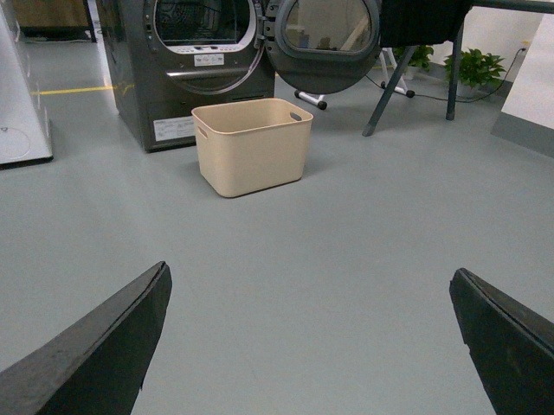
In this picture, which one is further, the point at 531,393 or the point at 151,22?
the point at 151,22

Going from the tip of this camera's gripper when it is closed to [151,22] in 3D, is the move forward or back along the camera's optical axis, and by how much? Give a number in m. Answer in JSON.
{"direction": "forward", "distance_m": 1.094}

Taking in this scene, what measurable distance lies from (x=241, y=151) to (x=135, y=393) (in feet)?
3.503

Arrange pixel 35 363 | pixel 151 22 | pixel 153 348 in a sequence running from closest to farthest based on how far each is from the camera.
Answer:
pixel 35 363 < pixel 153 348 < pixel 151 22

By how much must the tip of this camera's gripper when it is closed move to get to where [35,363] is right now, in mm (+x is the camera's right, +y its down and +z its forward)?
(-54, 9, -39)

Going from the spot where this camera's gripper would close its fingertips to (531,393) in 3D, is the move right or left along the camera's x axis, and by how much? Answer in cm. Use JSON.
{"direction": "right", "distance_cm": 4.3}

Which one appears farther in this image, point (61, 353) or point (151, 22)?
point (151, 22)

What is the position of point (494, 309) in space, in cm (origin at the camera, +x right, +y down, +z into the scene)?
(5.2, 2.3, 8.2)

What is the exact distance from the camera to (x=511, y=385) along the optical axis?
7.8 cm

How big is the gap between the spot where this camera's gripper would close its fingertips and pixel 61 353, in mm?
64

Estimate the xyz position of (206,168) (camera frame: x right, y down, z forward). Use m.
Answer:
(-0.249, -0.158, 1.229)

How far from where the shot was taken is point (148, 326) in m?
0.087

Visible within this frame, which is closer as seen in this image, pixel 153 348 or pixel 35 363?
pixel 35 363

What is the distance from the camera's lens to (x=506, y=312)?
0.079m

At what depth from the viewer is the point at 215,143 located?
1.103m

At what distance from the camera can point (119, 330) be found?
0.074m

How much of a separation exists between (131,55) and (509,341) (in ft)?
4.588

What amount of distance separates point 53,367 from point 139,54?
1380 mm

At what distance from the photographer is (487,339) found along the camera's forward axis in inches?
3.34

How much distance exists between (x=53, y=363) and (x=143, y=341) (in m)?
0.025

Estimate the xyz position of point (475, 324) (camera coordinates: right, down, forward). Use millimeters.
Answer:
(51, 29, 88)

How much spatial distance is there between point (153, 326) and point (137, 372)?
0.038 ft

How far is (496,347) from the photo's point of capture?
0.270ft

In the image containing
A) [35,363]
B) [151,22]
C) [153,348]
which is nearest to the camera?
[35,363]

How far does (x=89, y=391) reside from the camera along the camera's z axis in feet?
0.214

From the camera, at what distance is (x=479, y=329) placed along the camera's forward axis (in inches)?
3.42
